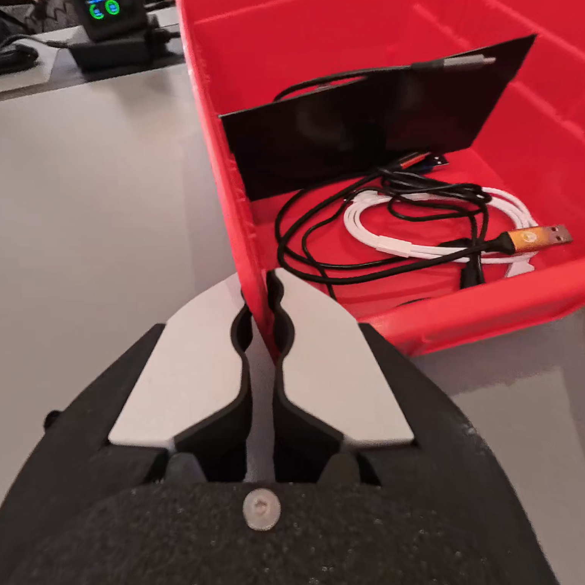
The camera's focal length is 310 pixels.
measured distance the red bin at (396, 9) to the lit green display at (103, 7) (mm)	318
closer to camera (the lit green display at (103, 7) vs the smooth grey worktop at (40, 207))	smooth grey worktop
measured distance the smooth grey worktop at (40, 207) to the black divider at (356, 132) (mm)	279
